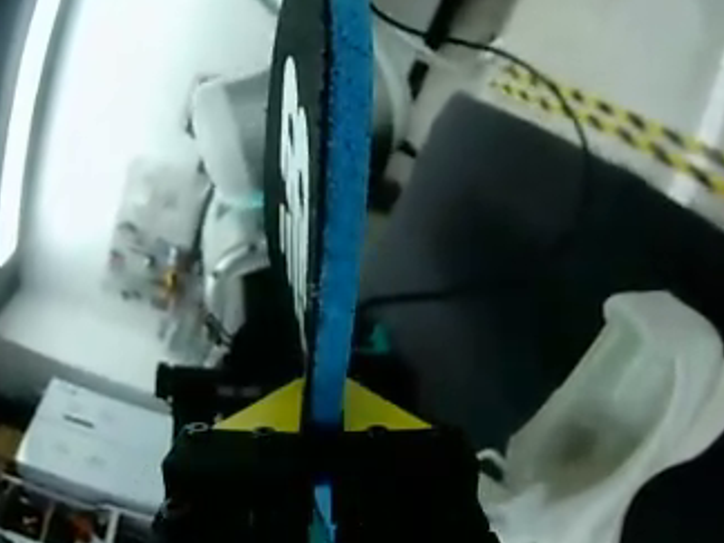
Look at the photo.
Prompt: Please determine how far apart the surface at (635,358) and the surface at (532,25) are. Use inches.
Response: about 83.8 in

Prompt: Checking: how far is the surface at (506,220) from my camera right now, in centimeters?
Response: about 53.5 cm

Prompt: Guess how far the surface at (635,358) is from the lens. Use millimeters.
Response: about 241 mm

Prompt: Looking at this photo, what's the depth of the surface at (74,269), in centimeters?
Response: about 332.9 cm

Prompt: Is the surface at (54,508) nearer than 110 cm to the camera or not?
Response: no

